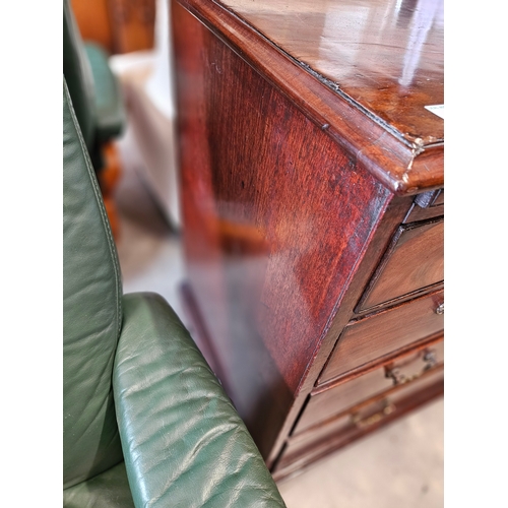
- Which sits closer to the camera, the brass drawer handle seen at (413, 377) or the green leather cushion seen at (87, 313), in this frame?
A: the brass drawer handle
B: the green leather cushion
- B
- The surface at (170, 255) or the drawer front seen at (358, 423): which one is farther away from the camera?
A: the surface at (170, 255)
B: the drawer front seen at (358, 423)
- A
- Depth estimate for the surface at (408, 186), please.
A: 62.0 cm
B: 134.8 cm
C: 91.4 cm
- A
